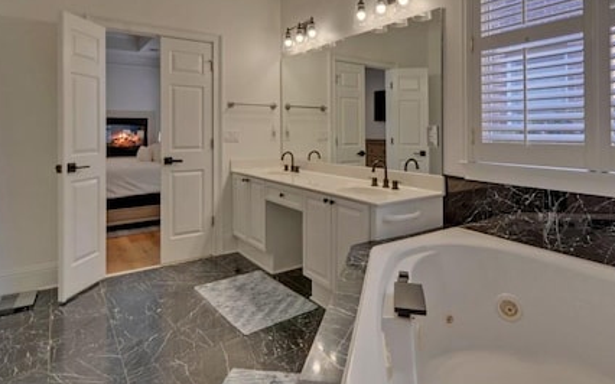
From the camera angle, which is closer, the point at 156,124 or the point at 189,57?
the point at 189,57

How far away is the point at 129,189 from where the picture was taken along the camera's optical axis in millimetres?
5047

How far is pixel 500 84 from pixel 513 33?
264mm

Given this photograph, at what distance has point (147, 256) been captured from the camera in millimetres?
3968

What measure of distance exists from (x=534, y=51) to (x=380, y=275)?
4.58ft

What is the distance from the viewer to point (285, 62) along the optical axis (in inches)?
159

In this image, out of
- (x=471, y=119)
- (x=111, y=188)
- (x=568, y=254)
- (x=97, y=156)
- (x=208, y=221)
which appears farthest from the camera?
(x=111, y=188)

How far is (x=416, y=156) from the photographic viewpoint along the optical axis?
2672mm

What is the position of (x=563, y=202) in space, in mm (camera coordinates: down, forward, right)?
(51, 1879, 1239)

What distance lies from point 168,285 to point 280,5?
2829 millimetres

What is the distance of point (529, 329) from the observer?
1715mm

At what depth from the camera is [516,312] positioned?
5.82 feet

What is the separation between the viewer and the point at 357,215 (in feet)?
7.62

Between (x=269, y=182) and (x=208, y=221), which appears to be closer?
(x=269, y=182)

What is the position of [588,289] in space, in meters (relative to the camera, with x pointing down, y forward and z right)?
(0.40, 1.59, 1.15)

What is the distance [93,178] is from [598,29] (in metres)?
3.32

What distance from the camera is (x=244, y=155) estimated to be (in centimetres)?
397

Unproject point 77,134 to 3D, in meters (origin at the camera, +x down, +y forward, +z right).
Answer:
(-0.41, 2.98, -1.61)

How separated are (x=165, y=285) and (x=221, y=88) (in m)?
1.78

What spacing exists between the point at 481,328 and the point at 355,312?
789mm

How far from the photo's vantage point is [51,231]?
3.22m

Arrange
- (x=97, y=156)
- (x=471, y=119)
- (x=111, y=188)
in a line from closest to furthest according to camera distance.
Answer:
(x=471, y=119), (x=97, y=156), (x=111, y=188)
